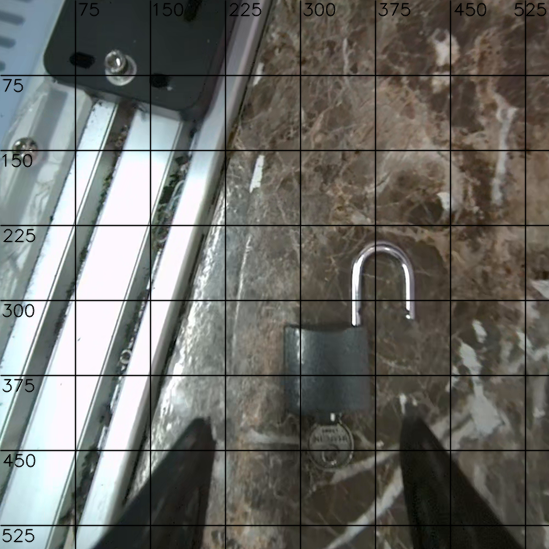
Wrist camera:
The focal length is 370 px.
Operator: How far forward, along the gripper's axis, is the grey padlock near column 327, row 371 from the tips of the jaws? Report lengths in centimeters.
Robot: 3.5
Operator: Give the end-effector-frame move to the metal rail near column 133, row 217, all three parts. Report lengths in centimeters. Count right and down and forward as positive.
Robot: -6.9, -2.3, 7.8
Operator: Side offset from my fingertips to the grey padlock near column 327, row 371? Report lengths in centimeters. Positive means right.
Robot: 0.9
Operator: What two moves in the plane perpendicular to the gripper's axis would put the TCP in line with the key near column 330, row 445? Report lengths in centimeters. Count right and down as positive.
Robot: 1.1, 4.2
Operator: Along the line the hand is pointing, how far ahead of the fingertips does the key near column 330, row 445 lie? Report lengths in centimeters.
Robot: 2.7
